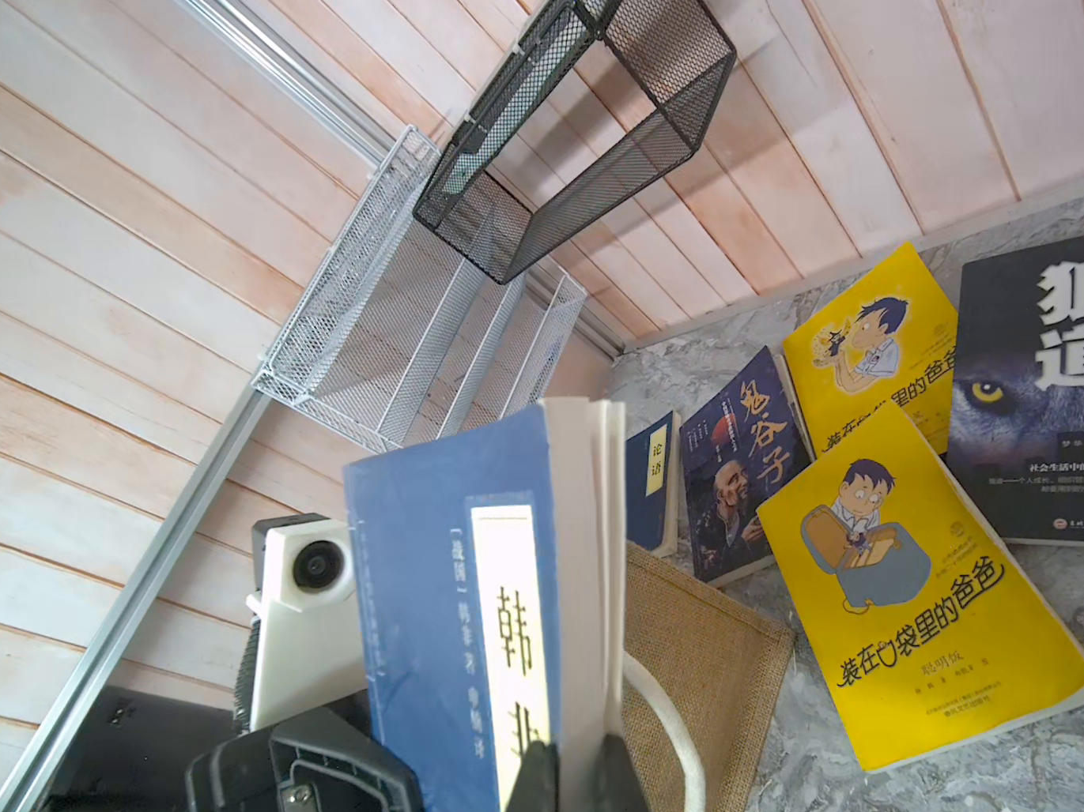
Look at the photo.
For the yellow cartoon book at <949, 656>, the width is 14.8 cm.
